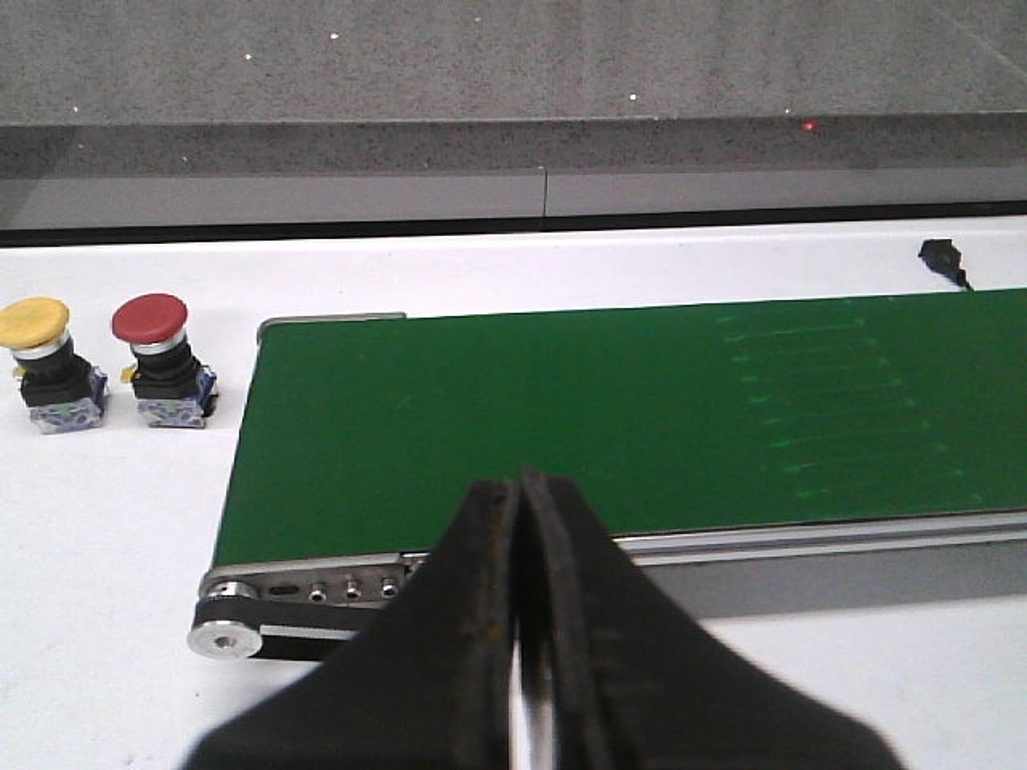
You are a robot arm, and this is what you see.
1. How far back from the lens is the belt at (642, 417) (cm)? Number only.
38.2
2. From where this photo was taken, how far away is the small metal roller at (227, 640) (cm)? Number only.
30.4
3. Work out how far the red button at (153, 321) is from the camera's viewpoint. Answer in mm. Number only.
421
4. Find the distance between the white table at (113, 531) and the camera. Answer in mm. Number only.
410
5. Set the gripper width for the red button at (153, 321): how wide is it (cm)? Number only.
3.9
